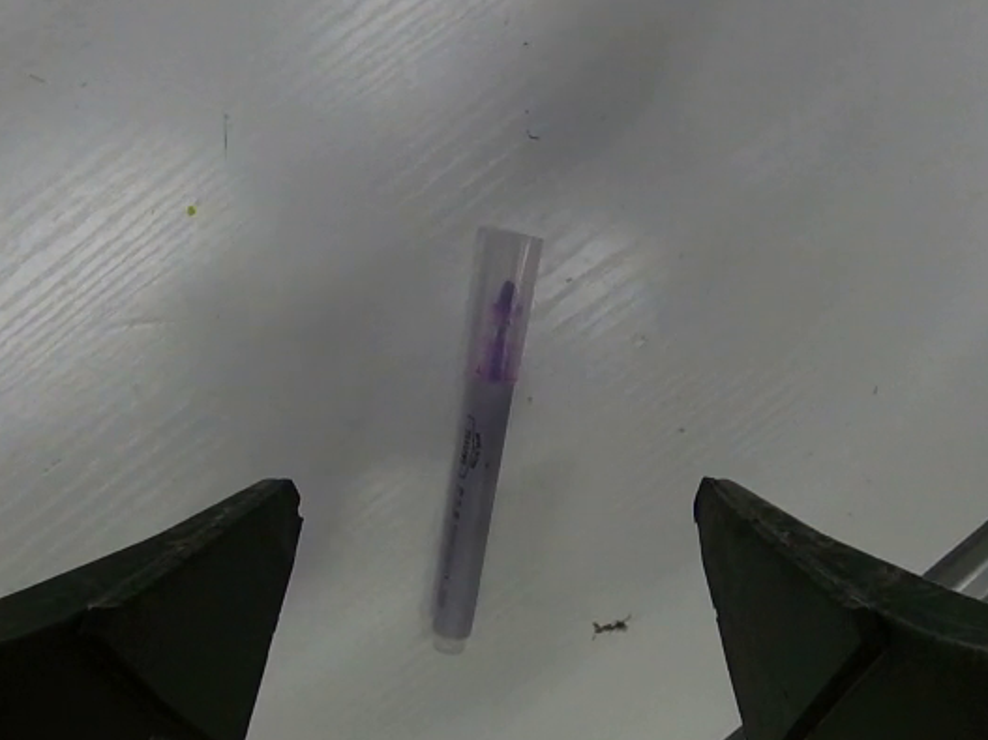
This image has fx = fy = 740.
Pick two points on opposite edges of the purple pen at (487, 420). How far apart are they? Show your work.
Physical size: about 12.1 cm
Edge pixels: (461, 647), (510, 233)
Size in pixels = sqrt((510 - 461)^2 + (647 - 233)^2) = 417 px
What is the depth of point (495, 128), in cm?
18.2
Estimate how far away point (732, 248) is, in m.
0.209
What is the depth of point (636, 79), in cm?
18.9
